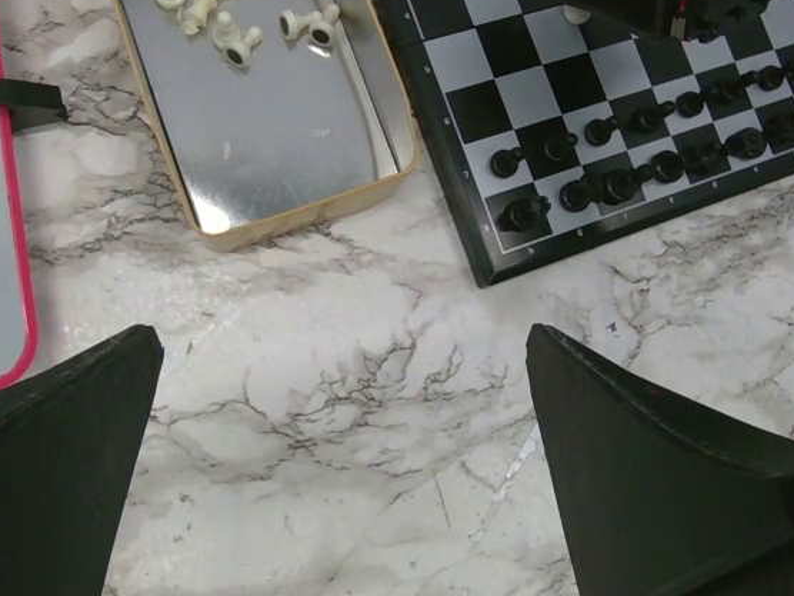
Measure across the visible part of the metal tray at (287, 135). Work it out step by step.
True span ≈ 13.2 cm
Opposite edges: (142, 86), (373, 12)
Span in the image = √((373 − 142)² + (86 − 12)²) = 243 px
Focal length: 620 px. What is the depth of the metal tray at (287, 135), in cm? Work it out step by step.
Depth = focal length × true span / span in the image = 620 × 13.2 / 243 = 33.7 cm
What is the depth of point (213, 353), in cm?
32.5
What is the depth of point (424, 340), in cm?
34.5
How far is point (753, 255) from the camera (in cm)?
38.8
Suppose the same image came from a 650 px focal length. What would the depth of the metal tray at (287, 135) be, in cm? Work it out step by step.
Depth = focal length × true span / span in the image = 650 × 13.2 / 243 = 35.3 cm
